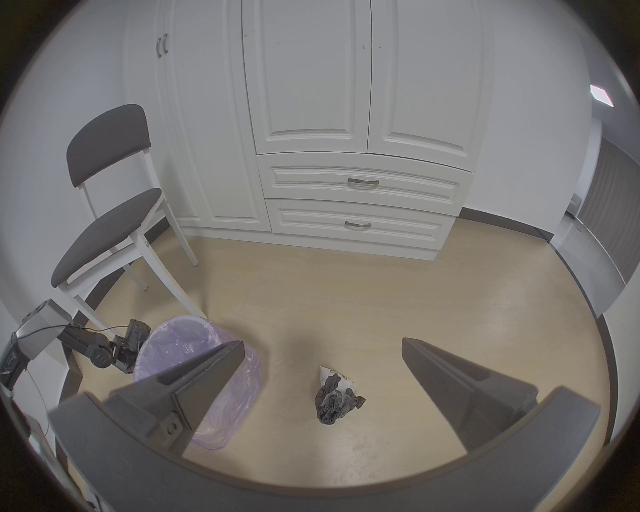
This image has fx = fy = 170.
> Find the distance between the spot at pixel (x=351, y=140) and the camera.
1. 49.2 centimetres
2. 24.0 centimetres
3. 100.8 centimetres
1
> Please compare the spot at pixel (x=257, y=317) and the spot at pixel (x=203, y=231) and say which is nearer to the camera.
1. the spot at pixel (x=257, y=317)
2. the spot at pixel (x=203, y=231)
1
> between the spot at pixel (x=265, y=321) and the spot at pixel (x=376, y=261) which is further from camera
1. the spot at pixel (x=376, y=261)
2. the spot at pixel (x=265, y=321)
1
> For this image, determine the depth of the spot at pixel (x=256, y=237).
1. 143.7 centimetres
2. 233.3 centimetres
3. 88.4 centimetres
3
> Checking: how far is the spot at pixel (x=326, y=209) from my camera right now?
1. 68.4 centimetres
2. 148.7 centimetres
1
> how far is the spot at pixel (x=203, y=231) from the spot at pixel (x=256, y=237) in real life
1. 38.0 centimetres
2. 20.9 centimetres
1
